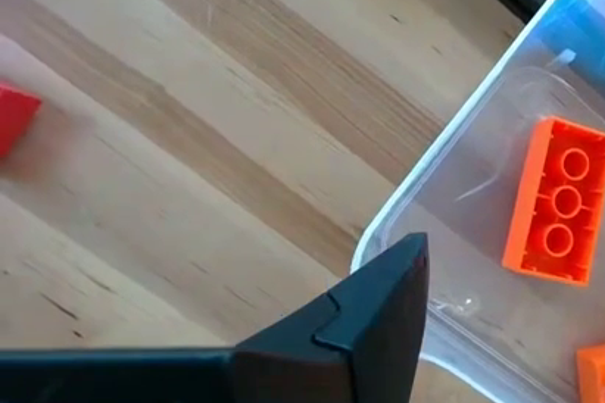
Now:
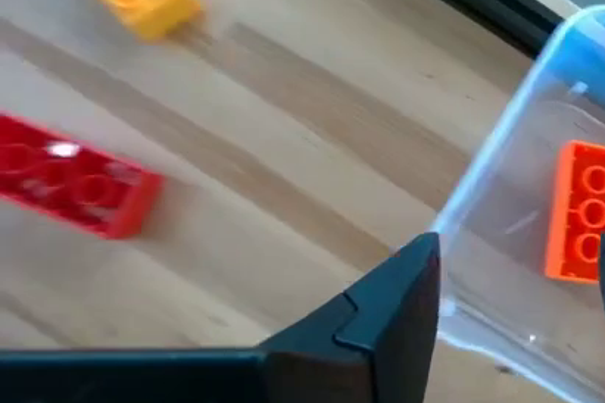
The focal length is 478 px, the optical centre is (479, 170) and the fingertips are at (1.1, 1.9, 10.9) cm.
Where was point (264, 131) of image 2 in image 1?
[179, 57]
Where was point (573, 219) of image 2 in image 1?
[542, 206]
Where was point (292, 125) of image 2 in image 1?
[215, 54]
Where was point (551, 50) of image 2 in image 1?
[545, 8]
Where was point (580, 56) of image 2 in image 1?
[573, 20]
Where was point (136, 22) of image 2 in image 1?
out of view
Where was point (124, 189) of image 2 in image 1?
out of view
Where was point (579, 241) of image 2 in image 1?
[545, 232]
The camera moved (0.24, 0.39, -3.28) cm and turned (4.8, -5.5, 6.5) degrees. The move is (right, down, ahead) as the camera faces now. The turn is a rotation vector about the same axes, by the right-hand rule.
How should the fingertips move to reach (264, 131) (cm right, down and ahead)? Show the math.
Same point in image 1: (179, 57)
Lens distortion: small
Without the rotation = (179, 57) rotated by (-4.8, 5.5, -6.5) degrees = (235, 133)
Parallax in x = 235 - 264 = -29 px
Pixels from centre = 235 - 479 = -244 px
Depth = (focal length × move right - pixels from centre × move ahead) / parallax = (478 × 0.24 - (-244) × (-3.28)) / (-29) = (114.72 - 800.32) / (-29) = -685.6 / (-29) = 23.6 cm
Right of the camera = (x - centre x) × depth / focal length = (264 - 479) × 23.6 / 478 = -10.6 cm
Down from the camera = (y - centre y) × depth / focal length = (131 - 170) × 23.6 / 478 = -1.9 cm
Offset = (right, down, depth) - fingertips = (-10.6, -1.9, 23.6) - (1.1, 1.9, 10.9) = (-11.7, -3.8, 12.7) cm
Between the fingers? no
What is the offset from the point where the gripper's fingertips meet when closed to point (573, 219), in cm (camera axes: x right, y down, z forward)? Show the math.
Same point in image 1: (542, 206)
Lens distortion: small
Without the rotation = (542, 206) rotated by (-4.8, 5.5, -6.5) degrees = (596, 237)
Parallax in x = 596 - 573 = 23 px
Pixels from centre = 596 - 479 = 117 px
Depth = (focal length × move right - pixels from centre × move ahead) / parallax = (478 × 0.24 - 117 × (-3.28)) / 23 = (114.72 - (-383.76)) / 23 = 498.48 / 23 = 21.7 cm
Right of the camera = (x - centre x) × depth / focal length = (573 - 479) × 21.7 / 478 = 4.3 cm
Down from the camera = (y - centre y) × depth / focal length = (219 - 170) × 21.7 / 478 = 2.2 cm
Offset = (right, down, depth) - fingertips = (4.3, 2.2, 21.7) - (1.1, 1.9, 10.9) = (3.2, 0.3, 10.8) cm
Between the fingers? no
